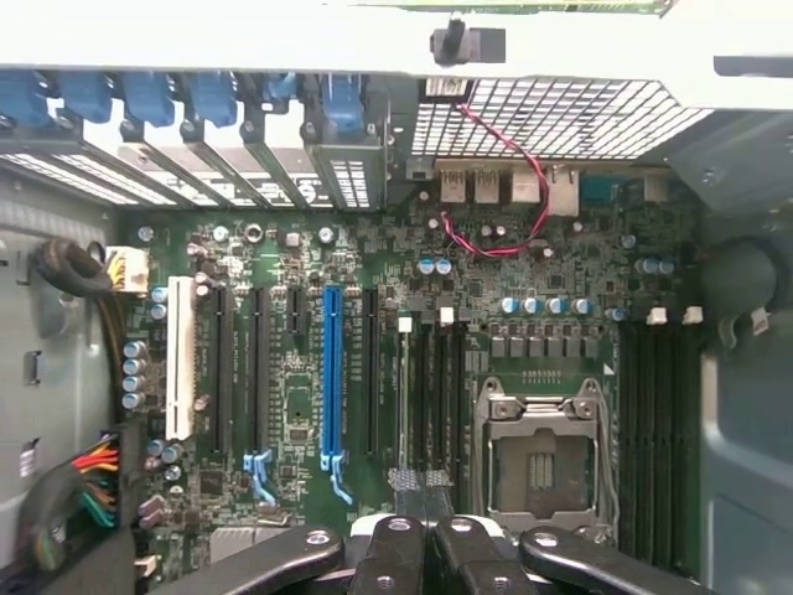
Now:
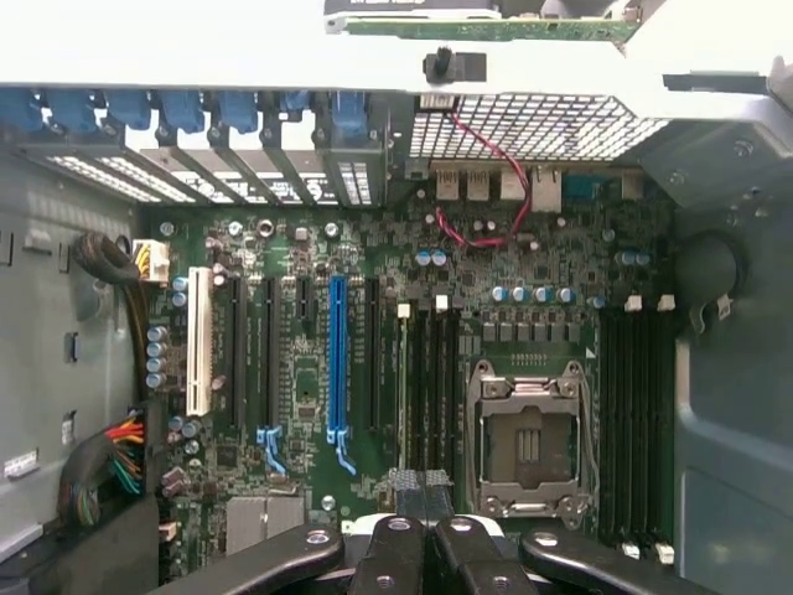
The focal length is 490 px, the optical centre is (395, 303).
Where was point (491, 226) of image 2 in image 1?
[500, 231]
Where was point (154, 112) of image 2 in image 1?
[116, 102]
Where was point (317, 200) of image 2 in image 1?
[311, 202]
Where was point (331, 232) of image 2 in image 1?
[325, 237]
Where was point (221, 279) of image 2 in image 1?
[204, 289]
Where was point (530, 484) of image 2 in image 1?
[544, 513]
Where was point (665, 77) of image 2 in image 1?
[717, 59]
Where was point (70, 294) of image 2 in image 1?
[31, 308]
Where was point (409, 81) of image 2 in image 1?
[413, 62]
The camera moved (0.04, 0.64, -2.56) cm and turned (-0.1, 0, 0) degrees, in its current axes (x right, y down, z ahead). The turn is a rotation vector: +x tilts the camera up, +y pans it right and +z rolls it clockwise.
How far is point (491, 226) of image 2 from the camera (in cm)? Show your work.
Match in image 1: (500, 231)
Lens distortion: small
Corrected for the turn = (500, 231) rotated by (0.1, 0, 0) degrees = (500, 230)
Disparity in x = 500 - 491 = 9 px, too small to triangulate
Depth by eye ~ 28.9 cm
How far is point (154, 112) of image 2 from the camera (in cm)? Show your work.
Match in image 1: (116, 102)
Lens distortion: small
Corrected for the turn = (116, 102) rotated by (0.1, 0, 0) degrees = (116, 101)
Disparity in x = 116 - 154 = -38 px
Pixels from centre = 116 - 395 = -279 px
Depth = (focal length * move right - pixels from centre * move ahead) / disparity = (490 * 0.04 - (-279) * (-2.56)) / (-38) = (19.6 - 714.24) / (-38) = -694.64 / (-38) = 18.3 cm
